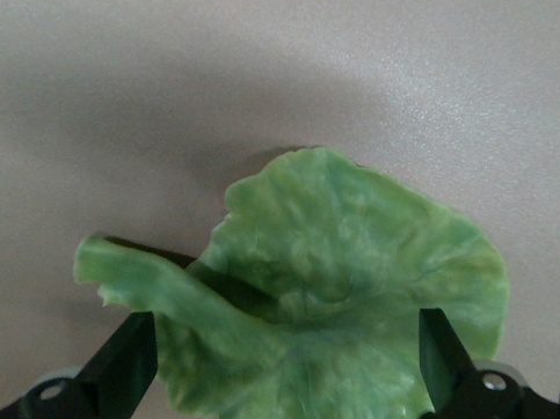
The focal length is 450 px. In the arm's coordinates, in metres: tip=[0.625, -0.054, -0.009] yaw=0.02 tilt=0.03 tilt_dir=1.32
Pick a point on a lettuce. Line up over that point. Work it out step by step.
Lettuce: pixel (288, 328)
Spot straight below the gripper: (288, 316)
Error right in the picture ~ 0.000 m
Error up in the picture ~ 0.002 m
Picture right, in the arm's axes = (cos(yaw), sin(yaw)) = (cos(0.02), sin(0.02)) = (1.000, 0.020)
Picture up, in the arm's axes = (-sin(yaw), cos(yaw)) = (-0.020, 1.000)
Move = error right * picture right + error up * picture up = 0.000 * (1.000, 0.020) + 0.002 * (-0.020, 1.000) = (0.000, 0.002) m
Goal = tip + move = (0.625, -0.054) + (0.000, 0.002) = (0.625, -0.052) m
Length of the move = sqrt(0.000**2 + 0.002**2) = 0.002 m
Lined up before moving (within 0.02 m)? 0.002 < 0.02, so yes
